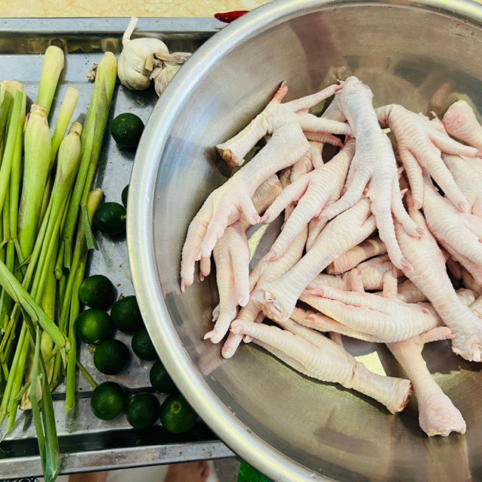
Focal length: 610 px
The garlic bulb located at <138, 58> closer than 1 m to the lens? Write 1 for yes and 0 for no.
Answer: 1
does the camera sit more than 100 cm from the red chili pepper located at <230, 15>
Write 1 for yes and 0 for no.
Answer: 0
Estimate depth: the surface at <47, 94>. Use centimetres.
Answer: 60.0 cm.
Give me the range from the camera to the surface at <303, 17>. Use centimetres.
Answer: 51.4 cm.
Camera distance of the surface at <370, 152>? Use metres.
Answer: 0.513 m.
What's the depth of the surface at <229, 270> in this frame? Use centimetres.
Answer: 50.3 cm.
